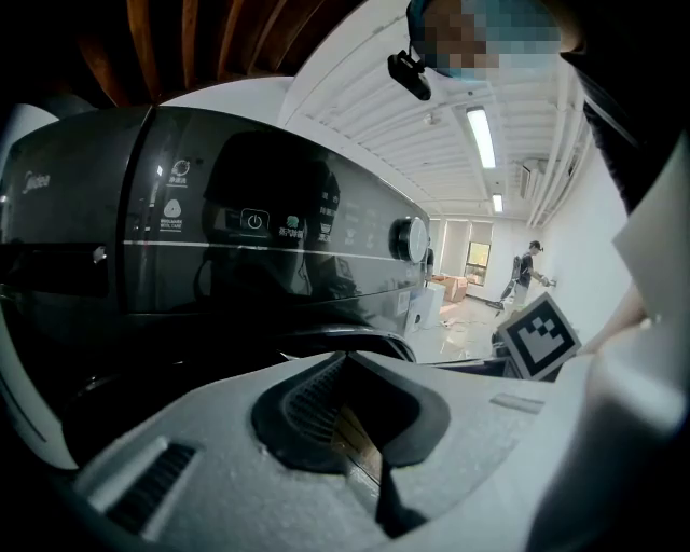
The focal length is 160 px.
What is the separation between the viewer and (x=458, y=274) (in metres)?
4.703

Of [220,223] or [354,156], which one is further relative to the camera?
[354,156]

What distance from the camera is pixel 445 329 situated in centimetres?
234.0

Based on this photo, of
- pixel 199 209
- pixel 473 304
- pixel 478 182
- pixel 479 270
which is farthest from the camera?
pixel 479 270

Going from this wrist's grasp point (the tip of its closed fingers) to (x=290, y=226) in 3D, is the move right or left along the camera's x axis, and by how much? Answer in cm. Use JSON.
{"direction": "left", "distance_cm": 4.7}

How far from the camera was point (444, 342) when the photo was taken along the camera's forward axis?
6.378 ft

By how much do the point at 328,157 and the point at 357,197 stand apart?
0.045 meters

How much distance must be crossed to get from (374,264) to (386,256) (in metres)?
0.024

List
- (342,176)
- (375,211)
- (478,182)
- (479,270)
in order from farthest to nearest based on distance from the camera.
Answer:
(479,270) > (478,182) > (375,211) > (342,176)

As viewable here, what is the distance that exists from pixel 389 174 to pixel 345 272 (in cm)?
419.1

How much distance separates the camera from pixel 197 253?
7.6cm

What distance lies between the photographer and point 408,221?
20.2cm

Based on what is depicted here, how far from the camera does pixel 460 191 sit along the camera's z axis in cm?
338.9

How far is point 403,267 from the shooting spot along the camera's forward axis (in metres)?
0.225

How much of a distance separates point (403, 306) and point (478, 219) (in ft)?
20.098

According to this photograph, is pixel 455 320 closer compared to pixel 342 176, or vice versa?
pixel 342 176

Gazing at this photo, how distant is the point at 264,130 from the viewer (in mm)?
85

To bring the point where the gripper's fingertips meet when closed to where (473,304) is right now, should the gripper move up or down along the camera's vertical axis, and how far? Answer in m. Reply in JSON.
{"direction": "down", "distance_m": 0.859}

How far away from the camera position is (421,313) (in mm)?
2568

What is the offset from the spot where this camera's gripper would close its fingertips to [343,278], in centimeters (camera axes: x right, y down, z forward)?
(-1.0, -4.7, 4.1)

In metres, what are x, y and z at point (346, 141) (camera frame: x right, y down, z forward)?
(0.021, -2.302, 2.424)

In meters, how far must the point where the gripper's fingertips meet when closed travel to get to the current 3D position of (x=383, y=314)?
0.107

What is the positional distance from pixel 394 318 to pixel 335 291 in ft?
0.415

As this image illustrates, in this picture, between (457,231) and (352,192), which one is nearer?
(352,192)

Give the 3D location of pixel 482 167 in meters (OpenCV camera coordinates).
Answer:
(2.269, -1.732, 1.938)

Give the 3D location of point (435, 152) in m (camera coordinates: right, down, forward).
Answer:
(1.572, -2.101, 2.265)

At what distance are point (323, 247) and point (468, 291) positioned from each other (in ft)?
19.663
